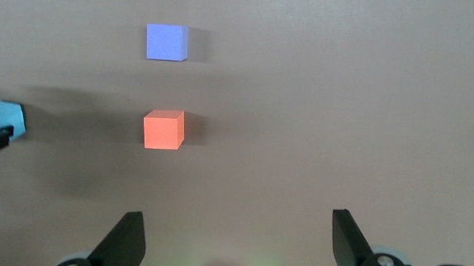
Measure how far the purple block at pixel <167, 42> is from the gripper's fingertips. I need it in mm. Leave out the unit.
447
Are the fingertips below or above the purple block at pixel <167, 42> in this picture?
below
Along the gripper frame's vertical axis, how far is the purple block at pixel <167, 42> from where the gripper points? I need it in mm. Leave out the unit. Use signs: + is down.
-113
